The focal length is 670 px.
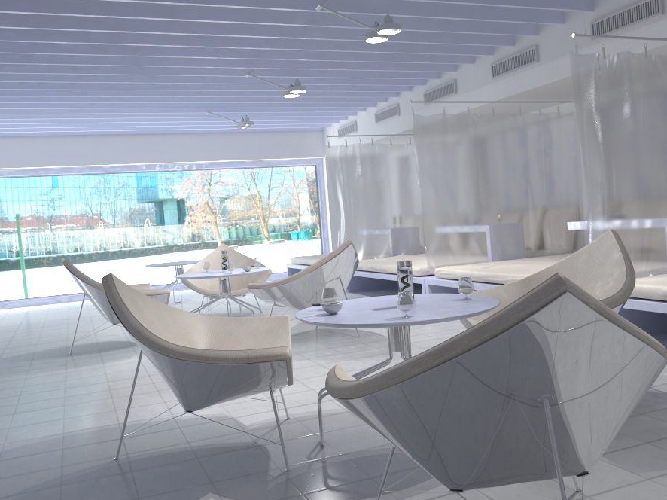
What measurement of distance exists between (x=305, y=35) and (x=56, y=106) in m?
3.72

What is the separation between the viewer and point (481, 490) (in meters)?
2.15

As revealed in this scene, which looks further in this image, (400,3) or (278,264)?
(278,264)

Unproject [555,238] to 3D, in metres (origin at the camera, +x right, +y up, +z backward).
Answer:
(2.30, 0.12, -6.89)

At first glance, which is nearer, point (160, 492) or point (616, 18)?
point (160, 492)

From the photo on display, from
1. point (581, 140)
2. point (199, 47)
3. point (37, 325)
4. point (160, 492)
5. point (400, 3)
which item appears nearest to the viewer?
point (160, 492)

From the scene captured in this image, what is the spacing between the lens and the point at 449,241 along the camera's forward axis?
6415 mm

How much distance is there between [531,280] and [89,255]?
9645mm

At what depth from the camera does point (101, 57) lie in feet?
19.7

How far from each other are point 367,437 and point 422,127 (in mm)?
4081

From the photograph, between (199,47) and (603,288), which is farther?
(199,47)

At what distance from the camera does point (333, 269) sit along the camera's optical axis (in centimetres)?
511

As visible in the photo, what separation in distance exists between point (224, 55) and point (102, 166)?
483 centimetres

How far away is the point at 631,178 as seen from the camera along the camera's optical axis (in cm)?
437

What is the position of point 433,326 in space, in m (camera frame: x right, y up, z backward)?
(0.80, -0.61, -5.37)

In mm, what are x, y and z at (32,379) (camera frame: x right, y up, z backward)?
(-1998, -863, -4492)

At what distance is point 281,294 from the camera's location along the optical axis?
5.11 m

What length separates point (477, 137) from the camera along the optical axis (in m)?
6.51

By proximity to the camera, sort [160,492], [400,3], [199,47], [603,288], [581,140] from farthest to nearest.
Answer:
1. [199,47]
2. [400,3]
3. [581,140]
4. [603,288]
5. [160,492]

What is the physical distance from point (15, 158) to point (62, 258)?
238 cm

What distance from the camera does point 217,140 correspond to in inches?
418

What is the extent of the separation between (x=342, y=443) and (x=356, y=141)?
7.70 meters

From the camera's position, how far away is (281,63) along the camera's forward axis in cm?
660
